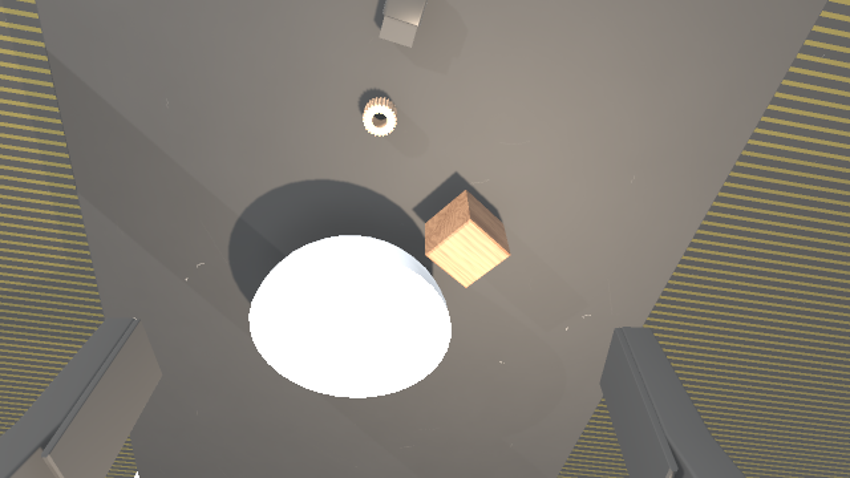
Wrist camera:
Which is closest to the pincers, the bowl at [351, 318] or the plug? plug
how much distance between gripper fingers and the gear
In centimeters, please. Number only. 32
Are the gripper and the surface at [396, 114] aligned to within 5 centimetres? No.
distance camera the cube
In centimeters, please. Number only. 43
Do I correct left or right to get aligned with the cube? right
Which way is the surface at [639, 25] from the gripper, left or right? right
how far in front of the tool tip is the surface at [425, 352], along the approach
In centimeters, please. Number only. 27
